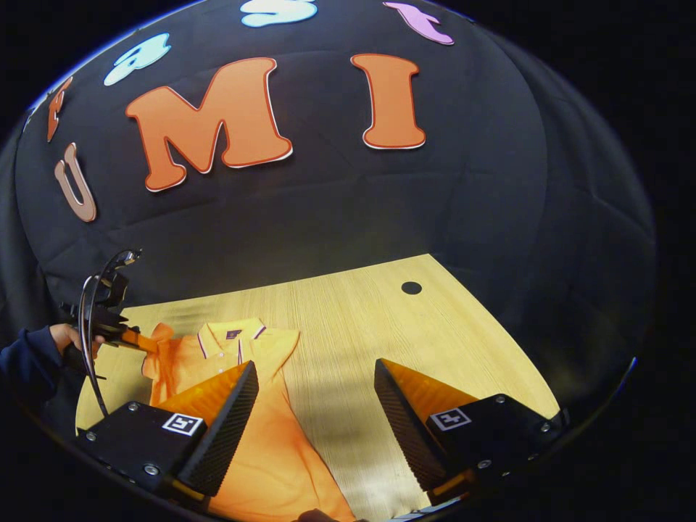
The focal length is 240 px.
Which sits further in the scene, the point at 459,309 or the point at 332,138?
the point at 459,309

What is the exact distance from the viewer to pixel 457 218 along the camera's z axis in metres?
0.67

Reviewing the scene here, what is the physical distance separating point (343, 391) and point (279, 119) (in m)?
0.61

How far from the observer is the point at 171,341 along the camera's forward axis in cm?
44.0

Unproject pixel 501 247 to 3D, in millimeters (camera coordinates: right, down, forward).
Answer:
(625, -64, 790)

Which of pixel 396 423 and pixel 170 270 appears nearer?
pixel 396 423

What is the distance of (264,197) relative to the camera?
0.50 metres

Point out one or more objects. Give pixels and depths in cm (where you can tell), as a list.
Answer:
- table (365, 326): 50.4 cm
- shirt (272, 449)

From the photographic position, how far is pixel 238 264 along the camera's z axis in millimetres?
598

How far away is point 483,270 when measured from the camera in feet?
2.75

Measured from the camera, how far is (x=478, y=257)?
784mm

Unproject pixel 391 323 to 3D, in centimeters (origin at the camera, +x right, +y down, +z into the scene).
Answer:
(10.1, 15.9, 50.4)

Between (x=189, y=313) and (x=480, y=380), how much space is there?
2.535 feet

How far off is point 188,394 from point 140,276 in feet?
2.41

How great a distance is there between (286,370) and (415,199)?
0.56 meters

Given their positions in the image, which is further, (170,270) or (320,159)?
(170,270)

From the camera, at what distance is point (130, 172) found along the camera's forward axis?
332 millimetres

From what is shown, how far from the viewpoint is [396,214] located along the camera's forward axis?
616mm
